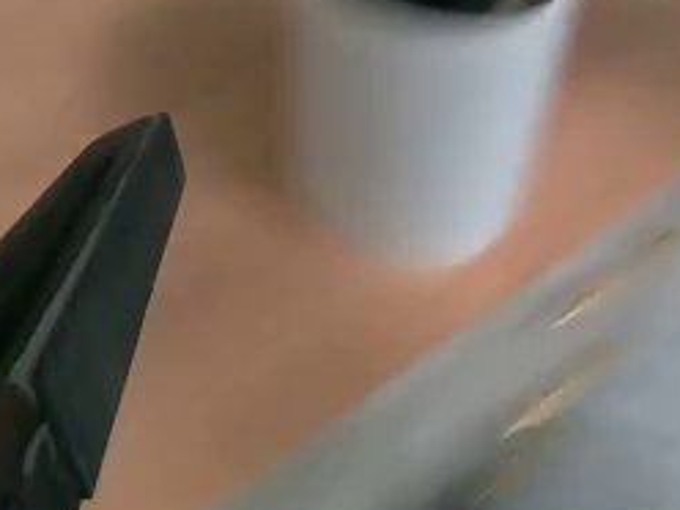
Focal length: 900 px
1. What depth does the camera see pixel column 596, row 171 at? Reply in plain English.
620 mm, roughly.
2. Estimate depth: pixel column 610, row 78. Reply in plain English.
Somewhere near 671 mm.
3. Less than 300 mm from the camera: is that where pixel column 352, row 102 is? True or false?
false
4. Estimate, in the real 3D scene, the distance from pixel column 596, row 171 to pixel column 209, row 182. Reply in plain English.
Around 269 mm.
5. Can you tell how far pixel column 234, row 368 is from the camera? Reply in plain English.
The camera is 523 mm from pixel column 234, row 368.
